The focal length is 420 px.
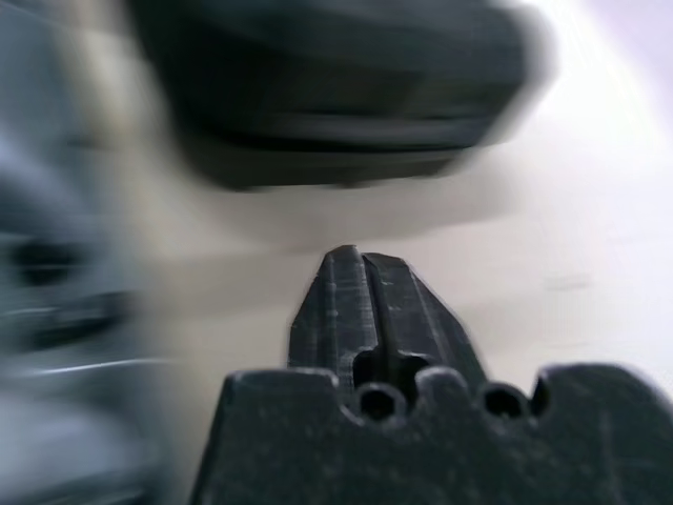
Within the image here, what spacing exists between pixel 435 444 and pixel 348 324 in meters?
0.02

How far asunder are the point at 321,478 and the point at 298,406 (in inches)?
0.41

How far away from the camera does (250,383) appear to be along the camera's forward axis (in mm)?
58

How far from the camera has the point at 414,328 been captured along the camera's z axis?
0.07m

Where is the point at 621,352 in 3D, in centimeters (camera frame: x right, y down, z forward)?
(11.4, 4.0, 16.1)

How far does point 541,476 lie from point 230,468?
0.116 feet

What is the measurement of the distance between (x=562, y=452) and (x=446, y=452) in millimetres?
14

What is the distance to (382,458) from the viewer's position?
0.161ft

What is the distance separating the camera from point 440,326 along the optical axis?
0.07 metres

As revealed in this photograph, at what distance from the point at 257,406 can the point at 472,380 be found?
3.3 centimetres

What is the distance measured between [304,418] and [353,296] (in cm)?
2.5

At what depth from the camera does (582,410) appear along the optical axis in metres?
0.05

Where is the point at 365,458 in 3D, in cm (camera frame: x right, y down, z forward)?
(0.4, 2.5, 4.9)

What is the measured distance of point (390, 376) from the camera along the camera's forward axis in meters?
0.07

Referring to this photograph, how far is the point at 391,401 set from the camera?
2.41 inches

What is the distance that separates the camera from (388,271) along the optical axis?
0.08 m

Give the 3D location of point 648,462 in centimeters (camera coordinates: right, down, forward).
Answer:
(3.6, 2.4, 4.7)

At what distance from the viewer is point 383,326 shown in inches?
2.70
